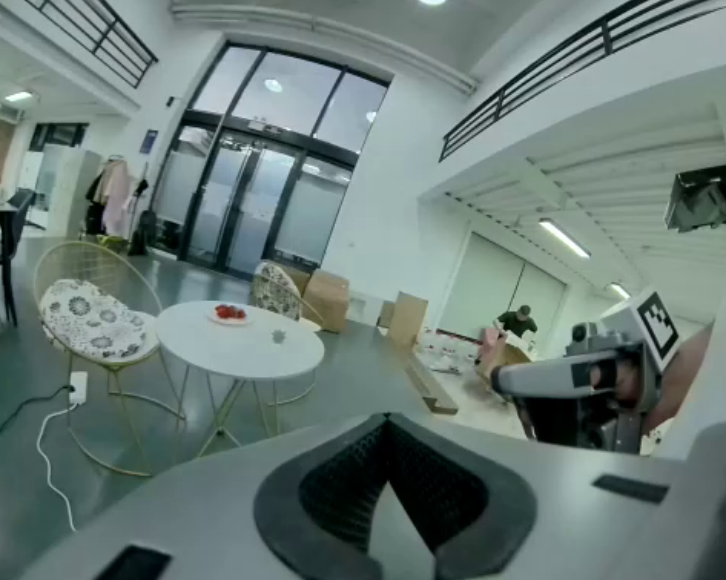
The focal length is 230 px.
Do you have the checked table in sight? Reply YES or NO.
NO.
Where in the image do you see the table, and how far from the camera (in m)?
<243, 339>, 0.60 meters
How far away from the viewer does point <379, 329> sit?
Maybe 4.10 meters.
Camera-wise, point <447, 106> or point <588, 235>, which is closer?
Point <588, 235> is nearer.
